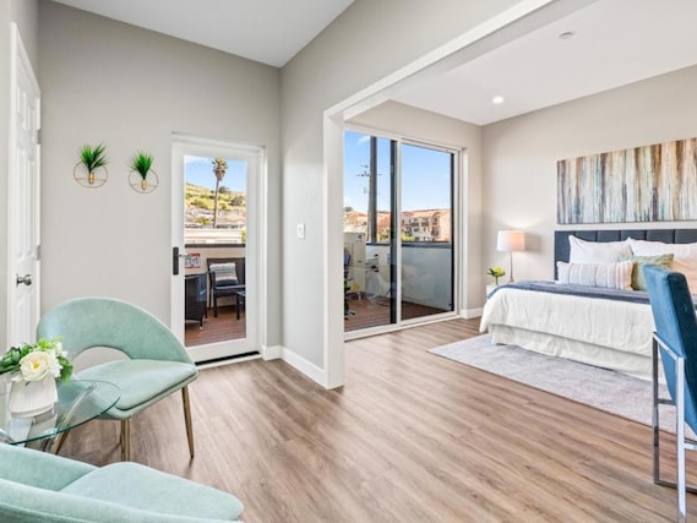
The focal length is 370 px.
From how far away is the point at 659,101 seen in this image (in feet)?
13.0

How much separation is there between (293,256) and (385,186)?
5.92 ft

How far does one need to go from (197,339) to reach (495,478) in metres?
2.69

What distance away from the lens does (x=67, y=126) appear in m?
2.69

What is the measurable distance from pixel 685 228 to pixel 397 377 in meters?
3.38

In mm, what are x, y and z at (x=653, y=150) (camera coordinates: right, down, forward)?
(3276, -1196, 3997)

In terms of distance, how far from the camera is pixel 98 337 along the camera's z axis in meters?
2.02

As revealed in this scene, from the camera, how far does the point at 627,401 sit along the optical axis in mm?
2595

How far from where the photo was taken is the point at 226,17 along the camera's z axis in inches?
111

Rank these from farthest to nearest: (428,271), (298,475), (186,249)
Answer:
(428,271) → (186,249) → (298,475)

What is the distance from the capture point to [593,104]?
4.48 m

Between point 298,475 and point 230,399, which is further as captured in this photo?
point 230,399

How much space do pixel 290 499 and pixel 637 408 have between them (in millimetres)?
2344

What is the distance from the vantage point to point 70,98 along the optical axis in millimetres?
2694

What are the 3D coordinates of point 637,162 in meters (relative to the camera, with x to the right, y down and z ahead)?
(3.20, -1.10, 4.11)

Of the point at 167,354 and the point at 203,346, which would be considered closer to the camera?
the point at 167,354

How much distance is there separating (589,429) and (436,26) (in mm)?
2502

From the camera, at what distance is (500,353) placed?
3.66 metres

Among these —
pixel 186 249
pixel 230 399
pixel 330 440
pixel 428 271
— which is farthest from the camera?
pixel 428 271

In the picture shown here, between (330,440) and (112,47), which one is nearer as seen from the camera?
(330,440)

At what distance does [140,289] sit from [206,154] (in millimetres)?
1324

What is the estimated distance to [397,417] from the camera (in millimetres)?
2425

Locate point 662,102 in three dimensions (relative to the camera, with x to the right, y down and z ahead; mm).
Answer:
(3335, -1692, 3958)
